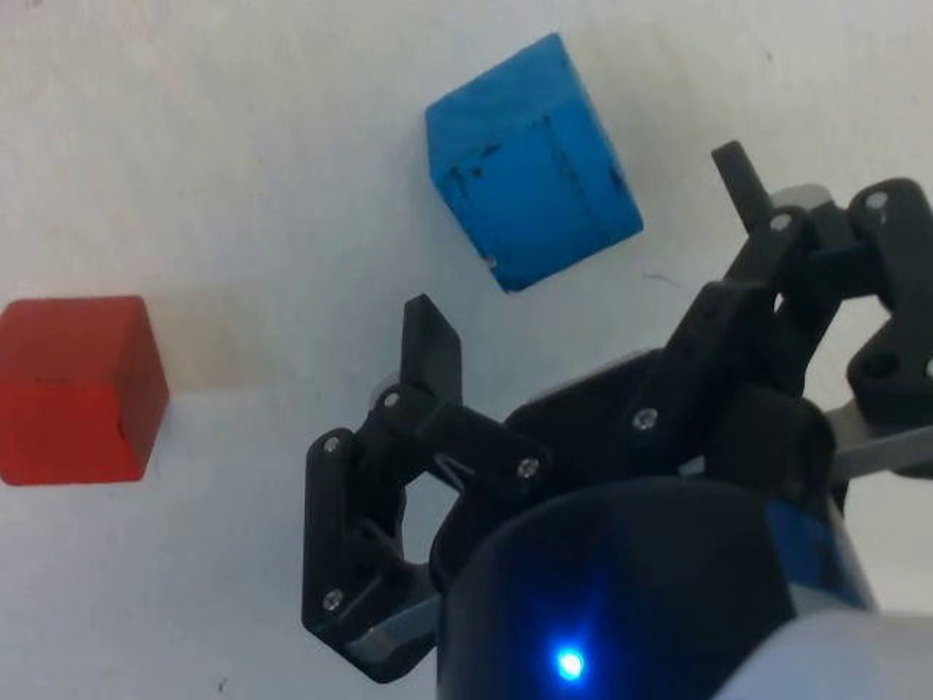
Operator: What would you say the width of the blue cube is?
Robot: 0.049 metres
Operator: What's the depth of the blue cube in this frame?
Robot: 0.252 metres
